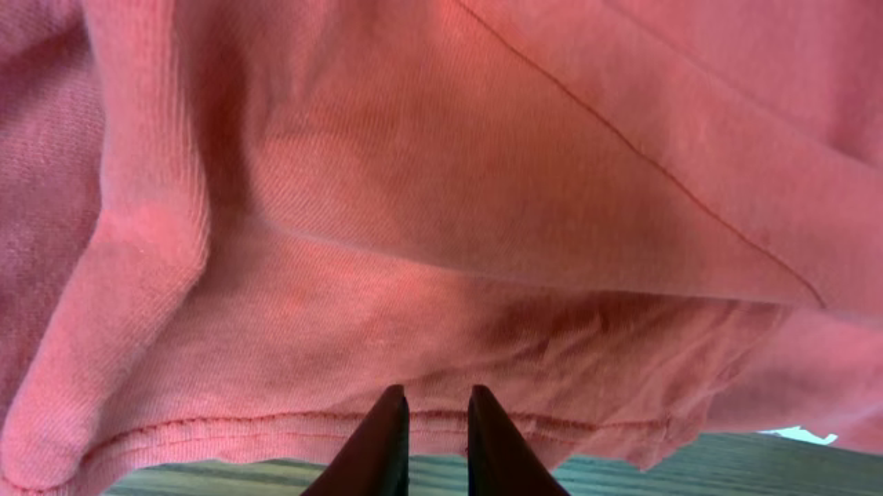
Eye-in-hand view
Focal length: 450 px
Q1. Is the shirt at x=455, y=207 beyond where the jaws end up after a 5 cm advance along their pointing direction?
a: No
b: Yes
A1. a

Q2. To point the jaws dead-on at the shirt at x=455, y=207, how much should they move horizontally and vertically in the end effector's frame?
a: right 0.4 cm and up 3.5 cm
b: right 0.4 cm and down 3.5 cm
A2. a

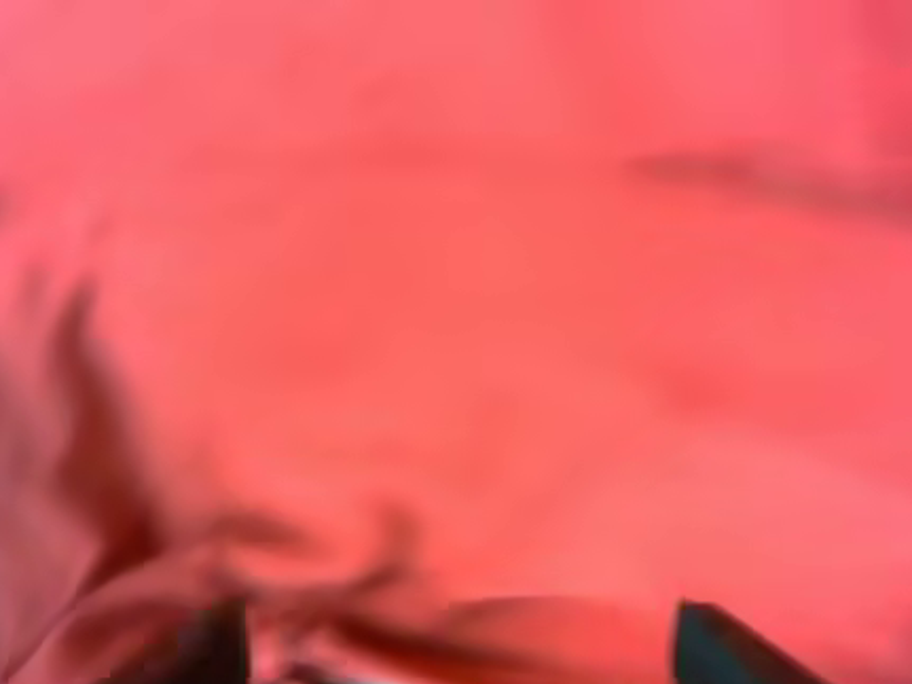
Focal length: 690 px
Q3. Is the red garment at x=504, y=276 beyond where the jaws end up after a 6.6 cm advance along their pointing direction?
a: No
b: Yes
A3. b

Q4. To point the jaws dead-on at the red garment at x=504, y=276, how much should they move horizontally and vertically in the end effector's frame?
a: right 0.6 cm and up 2.6 cm
b: right 0.6 cm and down 2.6 cm
A4. a

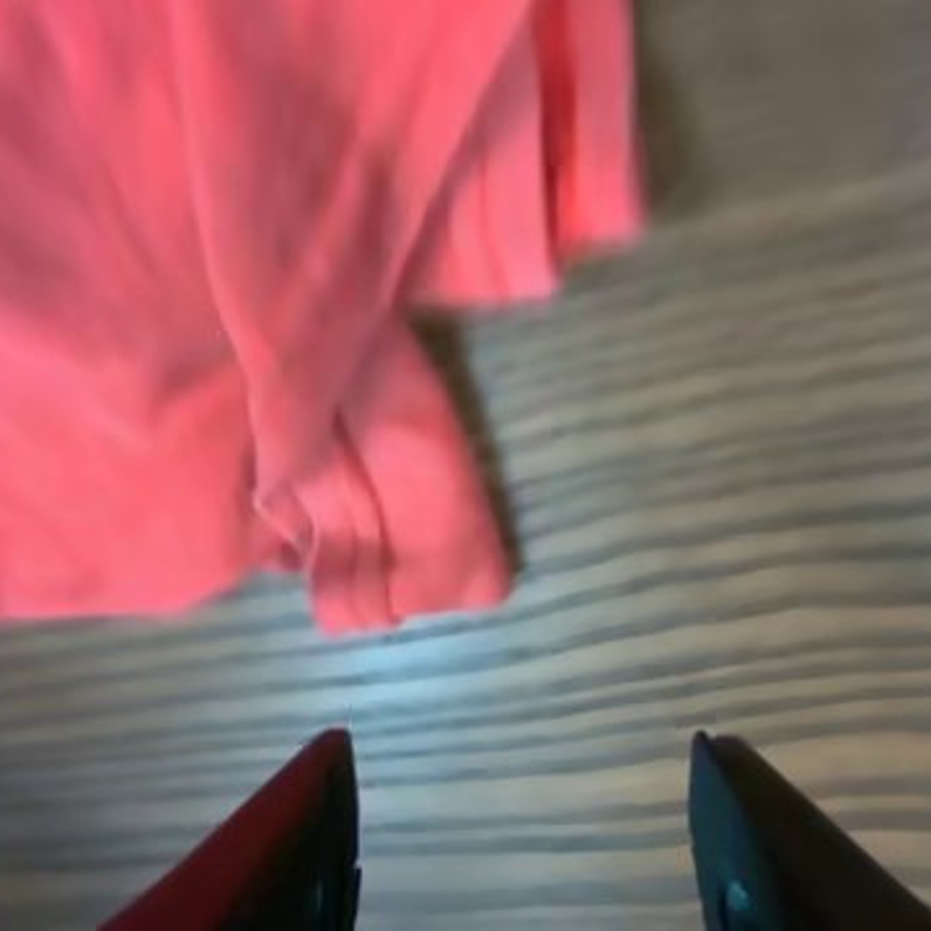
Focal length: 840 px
Q5. Is the red T-shirt at x=112, y=309 beyond where the jaws end up after a 3.7 cm advance along their pointing direction?
a: No
b: Yes
A5. b

Q6. To point the jaws dead-on at the red T-shirt at x=112, y=309, how much should they move horizontally and vertically in the end effector's frame?
a: right 7.5 cm and down 3.5 cm
b: right 7.5 cm and up 3.5 cm
c: left 7.5 cm and down 3.5 cm
d: left 7.5 cm and up 3.5 cm
A6. d

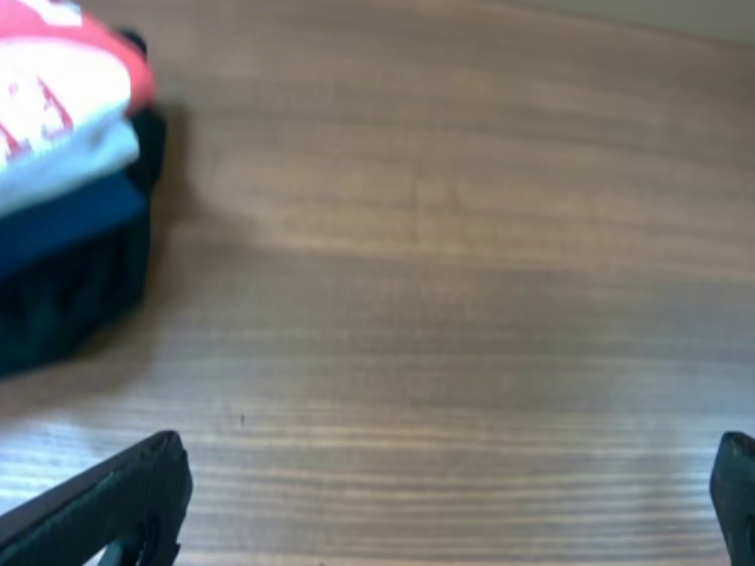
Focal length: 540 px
Q7. Is the red T-shirt at x=12, y=55 beyond where the jaws end up after a 10 cm advance along their pointing direction?
a: No
b: Yes
A7. b

Q8. To point the jaws dead-on at the red T-shirt at x=12, y=55, how much should they move horizontally and vertically in the end effector's frame?
a: left 20.6 cm and down 5.1 cm
b: right 20.6 cm and up 5.1 cm
c: left 20.6 cm and up 5.1 cm
d: right 20.6 cm and down 5.1 cm
A8. c

